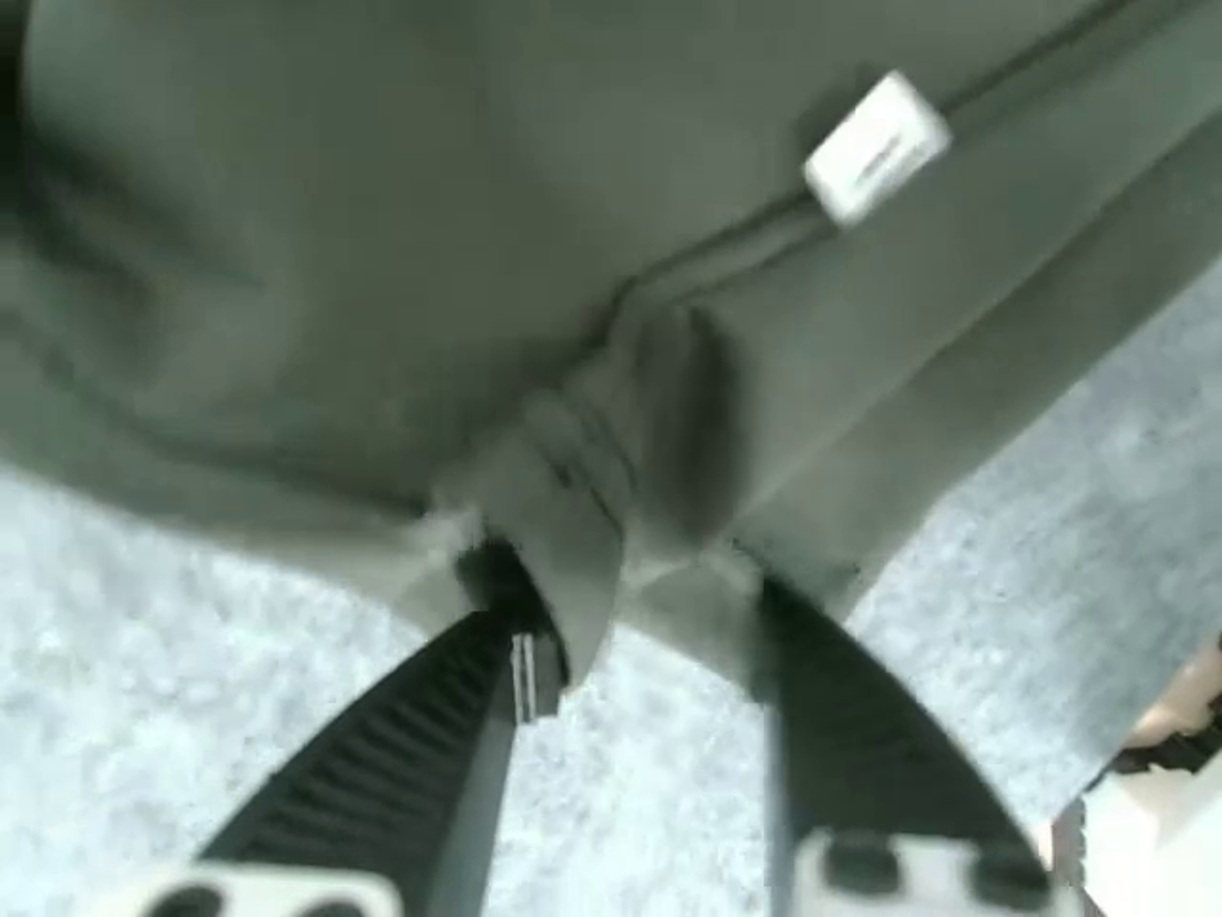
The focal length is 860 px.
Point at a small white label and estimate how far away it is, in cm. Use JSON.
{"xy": [892, 134], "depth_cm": 11.5}
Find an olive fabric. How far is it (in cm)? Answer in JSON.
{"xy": [358, 268], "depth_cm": 10.8}
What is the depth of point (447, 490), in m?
0.124
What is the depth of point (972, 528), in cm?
16.6
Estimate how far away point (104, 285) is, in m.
0.101
